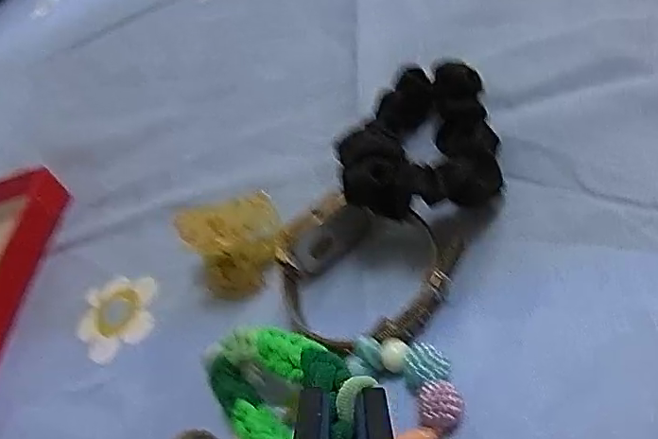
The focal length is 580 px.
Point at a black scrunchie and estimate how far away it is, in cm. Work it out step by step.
Pixel: (382, 183)
Endpoints: (338, 154), (490, 128)
Size in the image = sqrt((490 - 338)^2 + (154 - 128)^2) = 154 px
Real size ≈ 5.6 cm
Distance from the camera = focal length * real size / size in the image = 580 * 5.6 / 154 = 21.1 cm
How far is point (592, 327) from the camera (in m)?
0.161
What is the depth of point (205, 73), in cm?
34.2
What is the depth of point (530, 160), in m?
0.207
